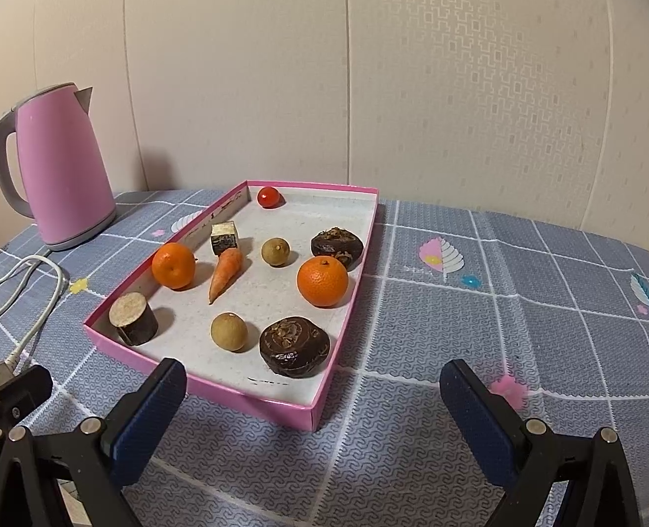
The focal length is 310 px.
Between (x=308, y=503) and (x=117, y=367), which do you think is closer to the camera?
(x=308, y=503)

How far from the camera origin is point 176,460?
0.426 ft

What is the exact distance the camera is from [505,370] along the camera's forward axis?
0.589 ft

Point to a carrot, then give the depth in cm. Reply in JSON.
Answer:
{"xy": [225, 274], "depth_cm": 25.5}

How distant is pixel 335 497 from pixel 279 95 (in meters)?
0.441

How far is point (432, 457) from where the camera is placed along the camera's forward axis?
13.5cm

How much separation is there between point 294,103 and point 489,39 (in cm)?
28.3

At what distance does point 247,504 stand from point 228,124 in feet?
1.513

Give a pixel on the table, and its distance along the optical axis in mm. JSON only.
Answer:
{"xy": [538, 302], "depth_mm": 235}

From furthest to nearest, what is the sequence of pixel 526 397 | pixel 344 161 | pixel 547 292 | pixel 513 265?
pixel 344 161, pixel 513 265, pixel 547 292, pixel 526 397

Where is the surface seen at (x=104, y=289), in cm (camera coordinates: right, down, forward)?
(-23.0, 2.6, 25.8)

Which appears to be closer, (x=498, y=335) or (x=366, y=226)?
(x=498, y=335)

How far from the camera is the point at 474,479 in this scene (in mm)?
120

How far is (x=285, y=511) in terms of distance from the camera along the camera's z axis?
11.3cm

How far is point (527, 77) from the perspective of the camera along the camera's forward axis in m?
0.276

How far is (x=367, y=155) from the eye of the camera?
400 millimetres

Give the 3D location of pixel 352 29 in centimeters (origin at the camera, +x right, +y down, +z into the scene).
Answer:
(3.9, -30.0, 30.5)

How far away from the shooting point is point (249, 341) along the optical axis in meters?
0.208

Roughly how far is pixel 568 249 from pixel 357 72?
36.4 centimetres
